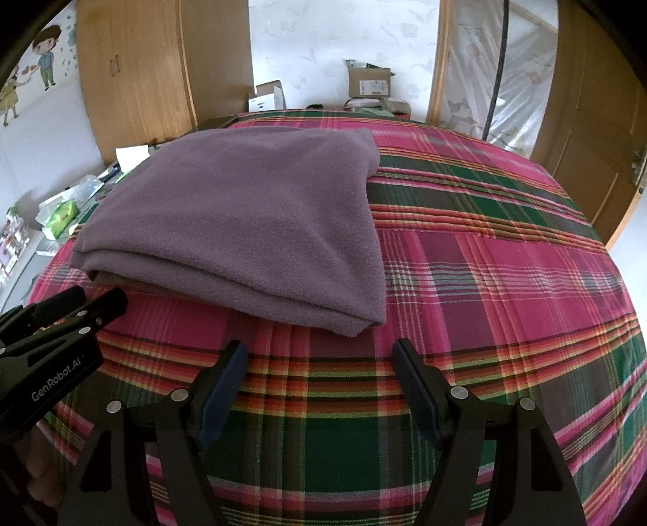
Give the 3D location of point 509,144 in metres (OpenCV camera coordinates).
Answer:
(1.278, -0.910, 1.161)

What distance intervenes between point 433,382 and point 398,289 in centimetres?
7.3

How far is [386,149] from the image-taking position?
277 millimetres

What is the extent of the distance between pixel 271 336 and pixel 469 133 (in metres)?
1.77

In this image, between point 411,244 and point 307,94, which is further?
point 307,94

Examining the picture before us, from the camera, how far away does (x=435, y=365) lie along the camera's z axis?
11.4cm

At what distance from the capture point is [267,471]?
0.273 ft

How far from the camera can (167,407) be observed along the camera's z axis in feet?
0.20

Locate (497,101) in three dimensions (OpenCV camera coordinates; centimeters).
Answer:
(110.3, -110.8, 96.7)

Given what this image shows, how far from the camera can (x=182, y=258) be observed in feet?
0.34

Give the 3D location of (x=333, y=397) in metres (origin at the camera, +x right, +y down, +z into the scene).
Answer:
(0.005, 0.055, 0.107)

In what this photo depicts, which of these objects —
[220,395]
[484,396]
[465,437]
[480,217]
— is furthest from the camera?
[480,217]

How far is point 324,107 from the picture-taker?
43.58 inches

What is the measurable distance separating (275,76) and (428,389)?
1.49m

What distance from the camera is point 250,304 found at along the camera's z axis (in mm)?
106

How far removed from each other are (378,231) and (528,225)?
0.590 feet

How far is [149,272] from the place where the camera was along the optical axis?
10.3 cm

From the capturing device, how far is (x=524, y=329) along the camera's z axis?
0.12 metres

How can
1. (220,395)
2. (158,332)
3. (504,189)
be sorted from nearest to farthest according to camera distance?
(220,395)
(158,332)
(504,189)

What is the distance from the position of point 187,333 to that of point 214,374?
0.184ft

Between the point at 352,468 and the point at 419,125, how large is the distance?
19.20 inches

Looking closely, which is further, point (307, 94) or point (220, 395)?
point (307, 94)

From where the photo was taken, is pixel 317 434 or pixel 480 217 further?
pixel 480 217
